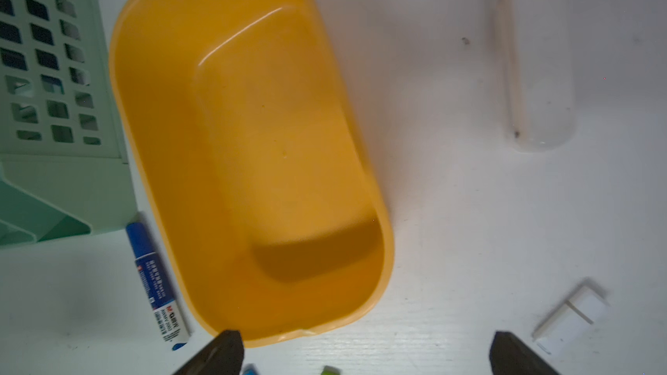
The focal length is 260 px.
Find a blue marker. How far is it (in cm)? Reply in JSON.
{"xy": [175, 335], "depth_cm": 26.6}
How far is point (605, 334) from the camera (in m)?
0.186
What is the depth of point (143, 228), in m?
0.270
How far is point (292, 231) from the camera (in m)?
0.232
